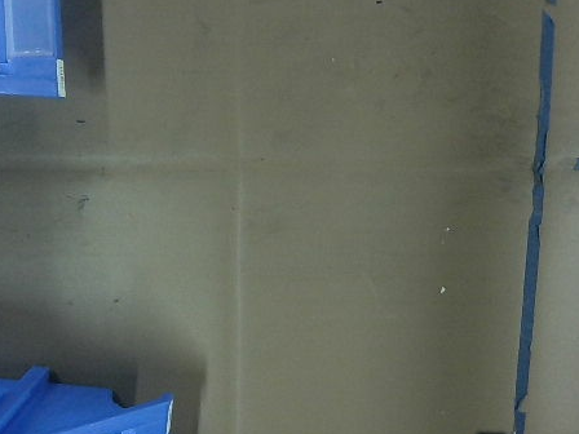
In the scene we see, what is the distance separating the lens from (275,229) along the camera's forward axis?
468 mm

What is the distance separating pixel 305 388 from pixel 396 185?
0.586 ft

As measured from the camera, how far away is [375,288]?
1.577 feet

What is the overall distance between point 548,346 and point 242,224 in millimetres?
268

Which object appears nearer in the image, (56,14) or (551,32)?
(56,14)

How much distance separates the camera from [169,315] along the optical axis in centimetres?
47.0

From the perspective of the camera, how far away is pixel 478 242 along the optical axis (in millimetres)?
483

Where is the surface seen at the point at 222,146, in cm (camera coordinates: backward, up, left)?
(-45.7, 5.4, 5.1)

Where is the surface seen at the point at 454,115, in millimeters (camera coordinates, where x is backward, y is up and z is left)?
(-469, 77, -125)

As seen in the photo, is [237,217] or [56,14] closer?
[56,14]

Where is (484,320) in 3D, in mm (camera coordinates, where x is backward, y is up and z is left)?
(-491, -84, -156)

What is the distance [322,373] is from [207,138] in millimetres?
210

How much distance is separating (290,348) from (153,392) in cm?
11.7

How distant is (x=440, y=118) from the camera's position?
18.43 inches

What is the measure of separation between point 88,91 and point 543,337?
1.342 feet

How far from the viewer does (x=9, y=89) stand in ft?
1.24

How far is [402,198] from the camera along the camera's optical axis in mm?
473

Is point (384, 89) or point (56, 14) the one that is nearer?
point (56, 14)

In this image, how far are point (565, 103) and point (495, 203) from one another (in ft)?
0.30

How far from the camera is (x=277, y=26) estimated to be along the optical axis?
0.45 meters

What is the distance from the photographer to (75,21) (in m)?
0.44
